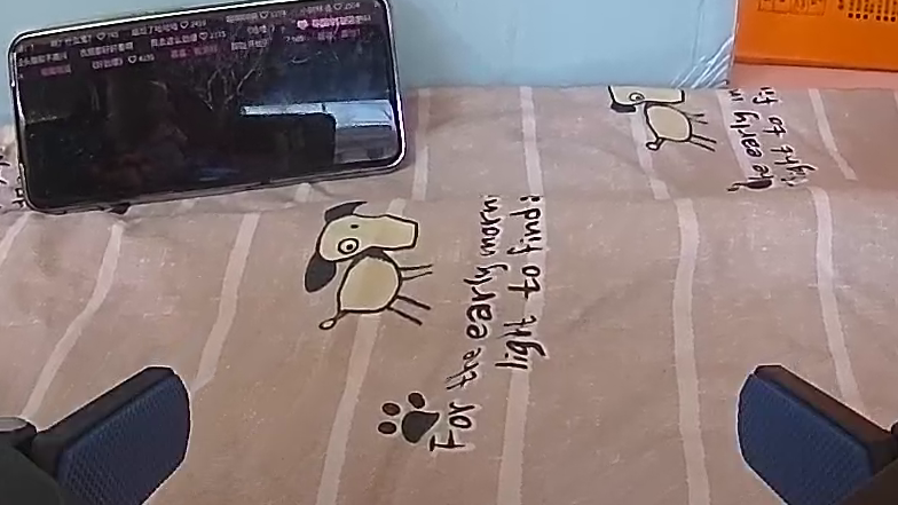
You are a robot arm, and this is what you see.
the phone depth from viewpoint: 34cm
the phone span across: 7cm
